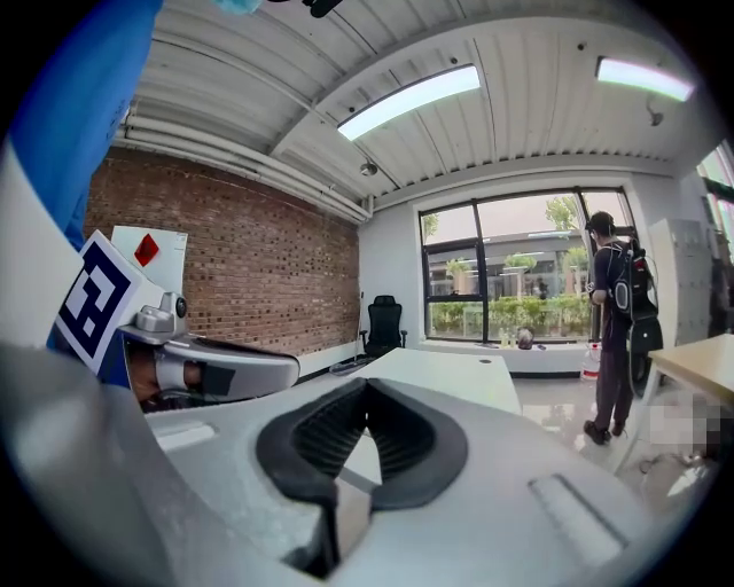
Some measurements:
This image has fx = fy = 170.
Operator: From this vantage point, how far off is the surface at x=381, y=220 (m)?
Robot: 2.97 m.
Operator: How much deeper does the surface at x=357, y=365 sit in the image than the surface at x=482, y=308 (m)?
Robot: 0.36 m.
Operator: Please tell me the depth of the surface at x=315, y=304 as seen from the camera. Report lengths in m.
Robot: 2.38 m.
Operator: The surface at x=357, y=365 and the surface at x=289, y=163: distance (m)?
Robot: 3.07 m.
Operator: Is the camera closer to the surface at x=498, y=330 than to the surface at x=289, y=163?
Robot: No.
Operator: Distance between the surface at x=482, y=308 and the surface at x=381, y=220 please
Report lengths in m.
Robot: 2.22 m.
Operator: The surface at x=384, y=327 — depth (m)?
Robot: 2.55 m.
